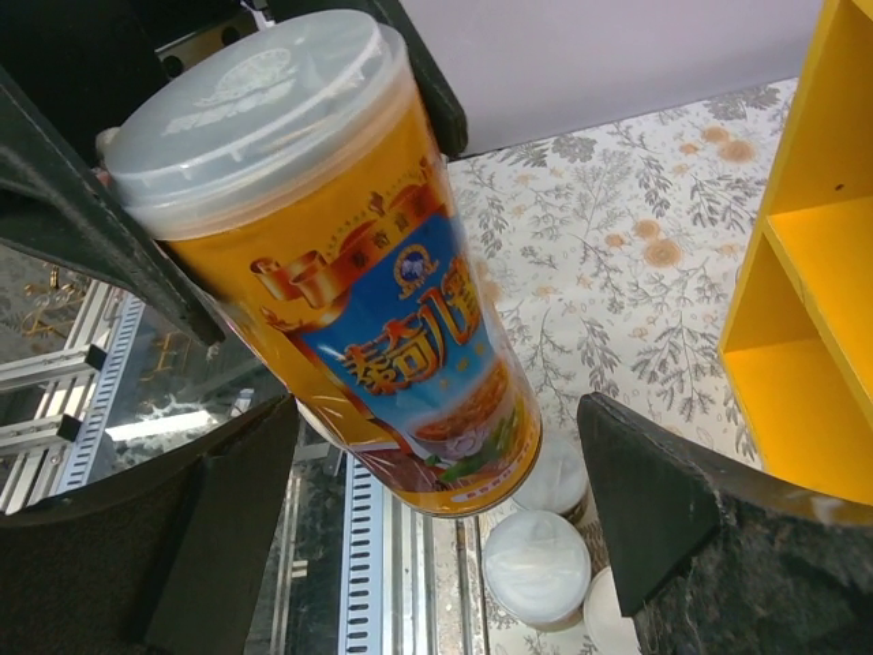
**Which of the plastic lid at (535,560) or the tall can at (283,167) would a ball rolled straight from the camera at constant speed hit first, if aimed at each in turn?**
The tall can.

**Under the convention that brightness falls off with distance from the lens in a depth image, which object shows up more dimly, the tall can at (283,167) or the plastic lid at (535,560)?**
The plastic lid.

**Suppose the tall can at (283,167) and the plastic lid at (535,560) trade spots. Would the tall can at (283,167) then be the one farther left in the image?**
No.

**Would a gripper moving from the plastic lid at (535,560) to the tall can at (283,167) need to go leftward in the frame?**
Yes.

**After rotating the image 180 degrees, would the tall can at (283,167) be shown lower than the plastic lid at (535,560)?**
Yes.

